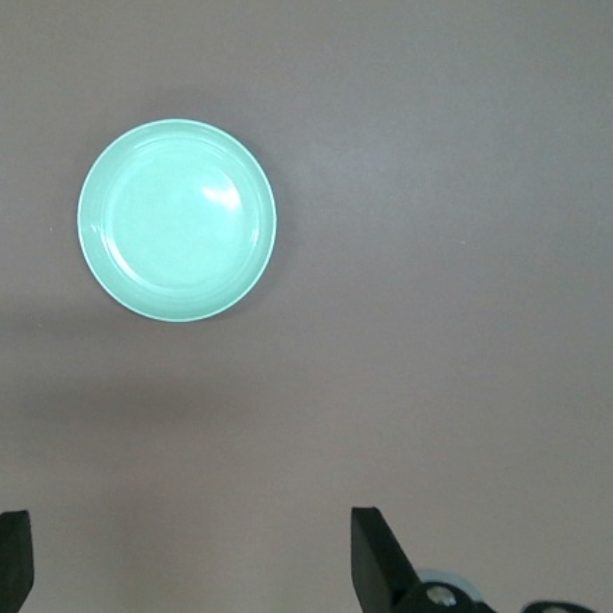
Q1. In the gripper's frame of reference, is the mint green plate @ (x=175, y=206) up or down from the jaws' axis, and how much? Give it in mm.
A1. 131 millimeters up

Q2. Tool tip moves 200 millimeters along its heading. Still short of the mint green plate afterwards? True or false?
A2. true

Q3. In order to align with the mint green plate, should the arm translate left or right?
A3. left

